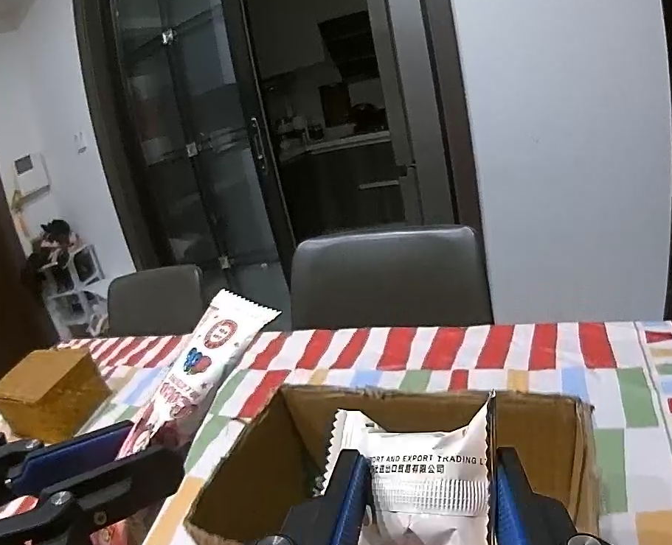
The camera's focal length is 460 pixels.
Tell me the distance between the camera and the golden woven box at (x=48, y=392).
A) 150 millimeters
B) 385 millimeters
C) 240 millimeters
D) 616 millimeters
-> D
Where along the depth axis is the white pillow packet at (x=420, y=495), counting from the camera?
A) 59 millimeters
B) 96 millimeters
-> B
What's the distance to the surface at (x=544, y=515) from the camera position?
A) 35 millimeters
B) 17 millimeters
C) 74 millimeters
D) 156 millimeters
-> C
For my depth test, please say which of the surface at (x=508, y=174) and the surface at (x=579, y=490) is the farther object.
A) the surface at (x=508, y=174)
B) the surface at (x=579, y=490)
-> A
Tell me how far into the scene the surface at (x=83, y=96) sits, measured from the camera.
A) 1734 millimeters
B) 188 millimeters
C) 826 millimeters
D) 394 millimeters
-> A
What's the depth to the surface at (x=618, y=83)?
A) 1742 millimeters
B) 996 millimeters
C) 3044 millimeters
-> B
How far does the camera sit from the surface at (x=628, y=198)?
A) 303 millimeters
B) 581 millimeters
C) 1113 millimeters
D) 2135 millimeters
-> C
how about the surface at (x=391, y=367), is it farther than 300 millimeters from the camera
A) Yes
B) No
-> A
